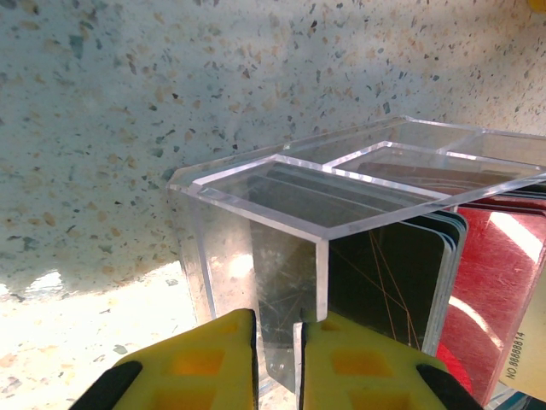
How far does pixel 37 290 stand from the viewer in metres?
0.084

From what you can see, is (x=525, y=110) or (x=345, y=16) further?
(x=525, y=110)

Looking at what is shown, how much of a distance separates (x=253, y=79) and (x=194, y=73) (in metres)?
0.017

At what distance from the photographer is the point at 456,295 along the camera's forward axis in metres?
0.098

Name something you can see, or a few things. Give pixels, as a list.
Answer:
- clear acrylic box (281, 184)

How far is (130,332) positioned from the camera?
102mm

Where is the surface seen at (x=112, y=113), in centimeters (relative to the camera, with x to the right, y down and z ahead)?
(-3.8, -2.2, 7.8)

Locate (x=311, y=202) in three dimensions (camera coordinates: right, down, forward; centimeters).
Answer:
(0.9, 0.0, 7.8)

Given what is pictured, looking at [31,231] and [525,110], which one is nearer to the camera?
[31,231]

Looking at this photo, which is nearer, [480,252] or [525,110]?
[480,252]

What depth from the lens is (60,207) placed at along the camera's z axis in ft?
0.261

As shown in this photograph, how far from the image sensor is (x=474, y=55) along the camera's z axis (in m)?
0.140

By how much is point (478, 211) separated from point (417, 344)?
3.8cm

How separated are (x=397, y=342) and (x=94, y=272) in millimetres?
78

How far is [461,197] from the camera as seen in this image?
0.078 metres

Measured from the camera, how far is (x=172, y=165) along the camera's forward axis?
0.296 feet

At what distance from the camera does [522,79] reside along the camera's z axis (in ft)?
0.550
